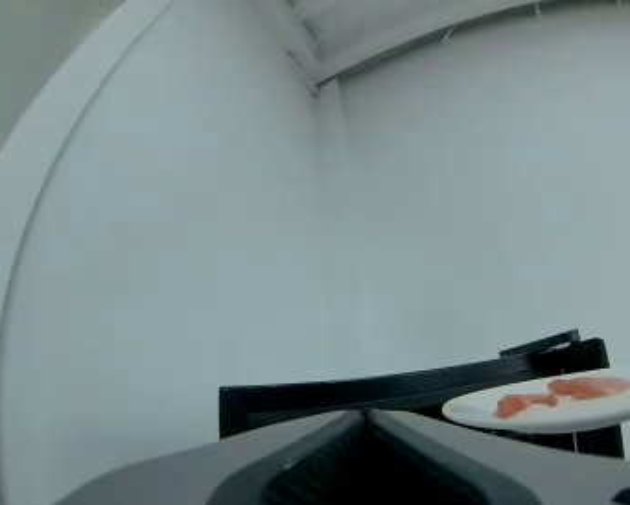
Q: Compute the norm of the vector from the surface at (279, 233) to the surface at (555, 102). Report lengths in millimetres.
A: About 1434 mm.
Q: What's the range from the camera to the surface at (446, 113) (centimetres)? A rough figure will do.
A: About 130 cm.
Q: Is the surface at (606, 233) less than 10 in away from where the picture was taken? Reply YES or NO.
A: NO.
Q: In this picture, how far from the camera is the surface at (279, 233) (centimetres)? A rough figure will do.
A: About 92 cm.
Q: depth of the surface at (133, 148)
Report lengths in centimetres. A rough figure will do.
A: About 56 cm.
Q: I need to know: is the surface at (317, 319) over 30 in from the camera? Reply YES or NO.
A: YES.
